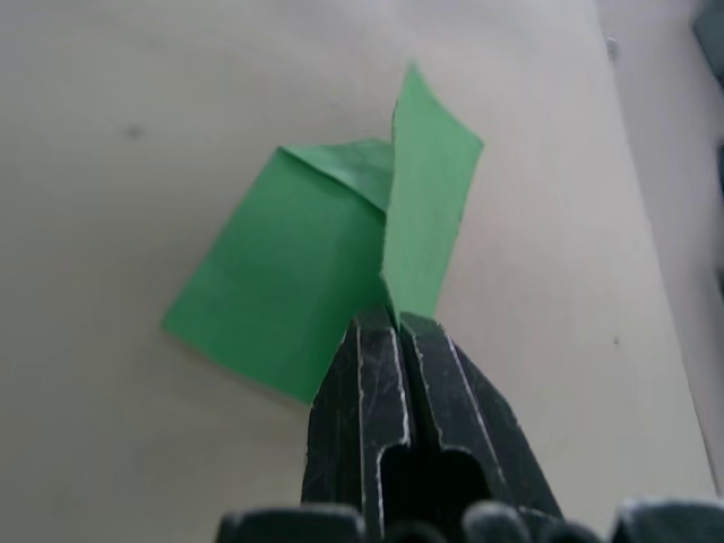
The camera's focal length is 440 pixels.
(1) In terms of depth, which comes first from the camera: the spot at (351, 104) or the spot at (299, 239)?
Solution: The spot at (299, 239) is in front.
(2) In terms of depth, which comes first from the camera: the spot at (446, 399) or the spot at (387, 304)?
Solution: The spot at (446, 399) is in front.
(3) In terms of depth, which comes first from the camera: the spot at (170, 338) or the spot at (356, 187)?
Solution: The spot at (170, 338) is in front.
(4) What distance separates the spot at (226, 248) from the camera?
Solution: The spot at (226, 248) sits about 12.5 cm away.
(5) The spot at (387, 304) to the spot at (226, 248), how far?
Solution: They're about 5.2 cm apart.
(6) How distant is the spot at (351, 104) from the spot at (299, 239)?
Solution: That's roughly 6.8 cm.
